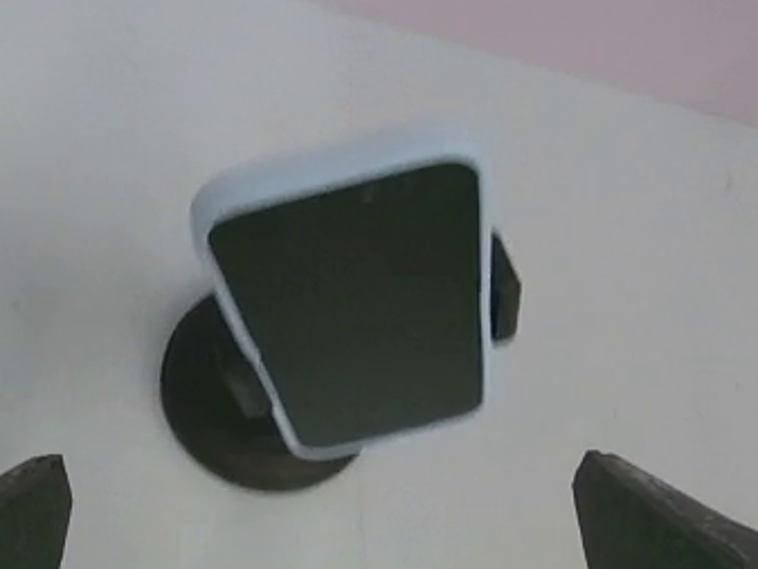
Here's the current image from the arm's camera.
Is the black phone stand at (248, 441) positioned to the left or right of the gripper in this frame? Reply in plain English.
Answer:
left
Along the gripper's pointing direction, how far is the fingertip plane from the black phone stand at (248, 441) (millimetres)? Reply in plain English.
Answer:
Something like 154 mm.
